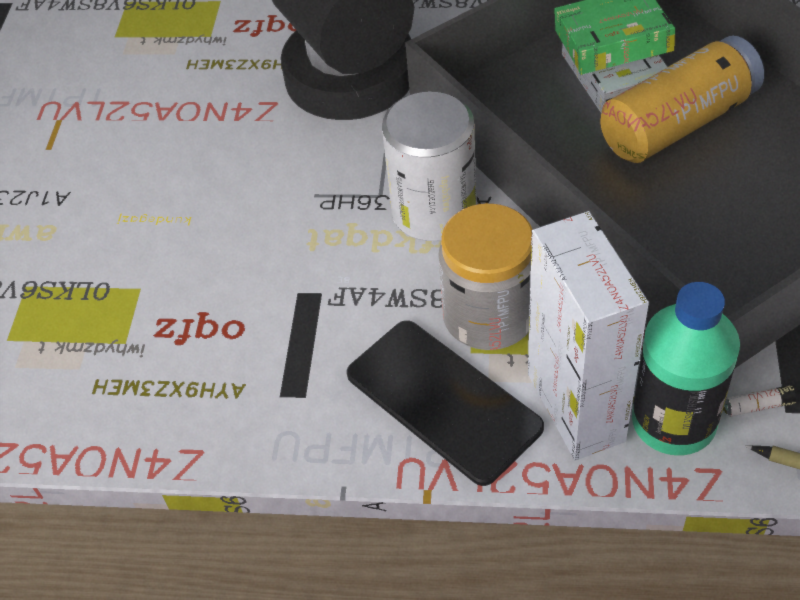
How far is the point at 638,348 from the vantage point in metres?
0.754

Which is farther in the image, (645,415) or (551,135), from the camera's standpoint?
(551,135)

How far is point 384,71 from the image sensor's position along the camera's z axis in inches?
42.05

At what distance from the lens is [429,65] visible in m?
1.011

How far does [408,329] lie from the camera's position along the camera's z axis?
3.011 ft

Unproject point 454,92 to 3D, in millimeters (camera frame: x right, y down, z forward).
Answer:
(47, -180, 996)

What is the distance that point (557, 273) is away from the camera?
0.735 meters

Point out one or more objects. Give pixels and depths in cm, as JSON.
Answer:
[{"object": "can", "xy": [429, 162], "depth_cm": 90.3}, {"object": "bottle", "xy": [685, 372], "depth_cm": 76.0}]

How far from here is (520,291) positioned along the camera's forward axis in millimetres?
856

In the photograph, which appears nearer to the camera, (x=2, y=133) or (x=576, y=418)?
(x=576, y=418)

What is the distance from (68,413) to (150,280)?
13.9 cm

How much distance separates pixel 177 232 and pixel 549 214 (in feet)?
1.068

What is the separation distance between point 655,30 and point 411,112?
0.855ft

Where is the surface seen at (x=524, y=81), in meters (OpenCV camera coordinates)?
(0.119, -0.208, 1.093)

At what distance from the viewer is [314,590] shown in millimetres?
1611

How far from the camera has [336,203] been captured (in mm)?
1018

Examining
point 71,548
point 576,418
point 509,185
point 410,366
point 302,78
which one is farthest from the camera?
point 71,548

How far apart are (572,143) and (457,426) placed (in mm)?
317
